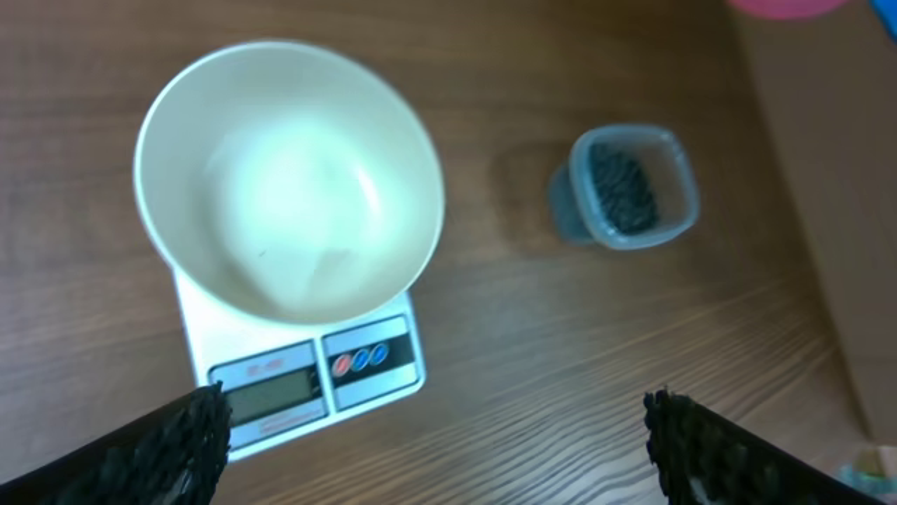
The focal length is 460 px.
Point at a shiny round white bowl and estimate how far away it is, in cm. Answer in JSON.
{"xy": [282, 184], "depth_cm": 30.9}
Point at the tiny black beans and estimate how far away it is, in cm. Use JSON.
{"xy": [620, 190], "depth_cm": 44.7}
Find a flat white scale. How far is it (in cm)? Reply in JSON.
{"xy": [372, 357], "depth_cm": 33.5}
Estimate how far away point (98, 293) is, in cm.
28.1
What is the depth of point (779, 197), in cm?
72.7
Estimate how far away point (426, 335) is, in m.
0.38
